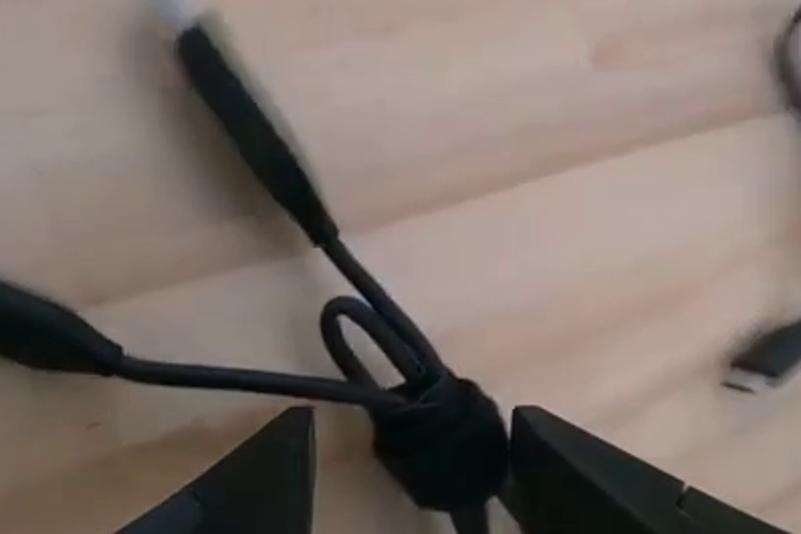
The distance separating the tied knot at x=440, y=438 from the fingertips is 0.4 centimeters.
